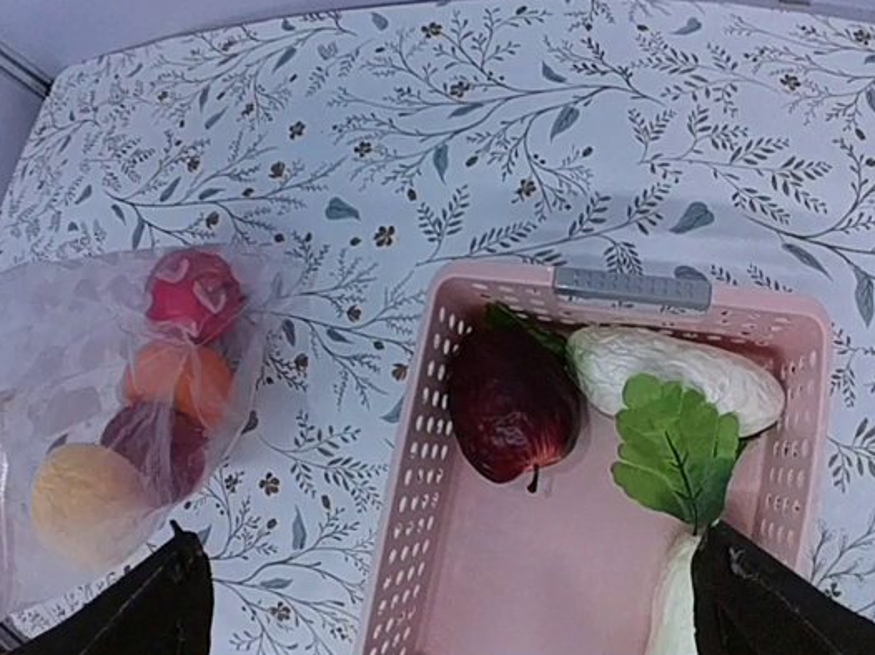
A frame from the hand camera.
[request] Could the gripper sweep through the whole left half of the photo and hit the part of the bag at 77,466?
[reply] yes
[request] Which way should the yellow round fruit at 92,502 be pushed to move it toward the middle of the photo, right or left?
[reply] right
